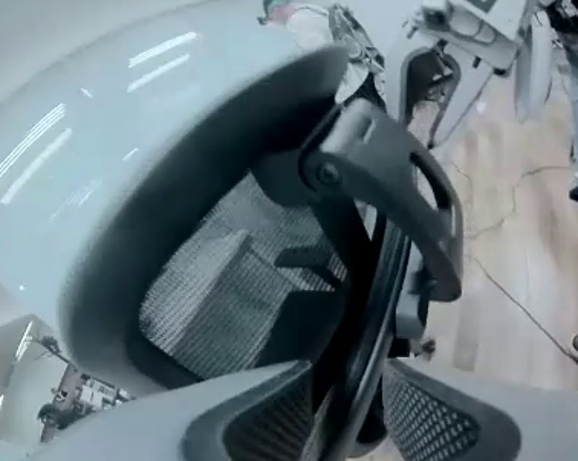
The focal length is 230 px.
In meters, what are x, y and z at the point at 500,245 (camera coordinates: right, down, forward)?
(1.004, 0.052, 0.812)

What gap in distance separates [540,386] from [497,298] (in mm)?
405

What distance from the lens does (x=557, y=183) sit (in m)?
0.709

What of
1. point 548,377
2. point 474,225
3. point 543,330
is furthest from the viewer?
point 474,225

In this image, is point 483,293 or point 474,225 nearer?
point 483,293

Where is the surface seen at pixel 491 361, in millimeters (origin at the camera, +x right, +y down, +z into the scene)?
(729, 490, 561)

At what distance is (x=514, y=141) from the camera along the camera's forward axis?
110.3 cm

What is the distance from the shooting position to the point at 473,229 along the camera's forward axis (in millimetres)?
988

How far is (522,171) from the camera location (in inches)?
36.50

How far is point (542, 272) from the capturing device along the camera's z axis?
586 millimetres

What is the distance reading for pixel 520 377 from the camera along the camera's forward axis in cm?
44.3

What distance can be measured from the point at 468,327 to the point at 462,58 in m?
0.995

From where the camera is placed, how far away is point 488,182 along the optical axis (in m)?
1.082

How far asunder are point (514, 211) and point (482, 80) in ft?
4.015

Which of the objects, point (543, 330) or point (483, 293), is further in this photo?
point (483, 293)

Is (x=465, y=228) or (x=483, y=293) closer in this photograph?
(x=483, y=293)

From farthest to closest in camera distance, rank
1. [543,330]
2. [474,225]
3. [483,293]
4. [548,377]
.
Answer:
[474,225], [483,293], [543,330], [548,377]

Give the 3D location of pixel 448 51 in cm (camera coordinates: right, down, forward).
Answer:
(12.9, -16.6, 14.6)

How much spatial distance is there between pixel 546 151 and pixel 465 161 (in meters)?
0.582

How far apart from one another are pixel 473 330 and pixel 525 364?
251 millimetres

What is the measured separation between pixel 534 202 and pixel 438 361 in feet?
3.208

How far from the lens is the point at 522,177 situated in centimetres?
90.5

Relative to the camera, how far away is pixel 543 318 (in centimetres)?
49.2
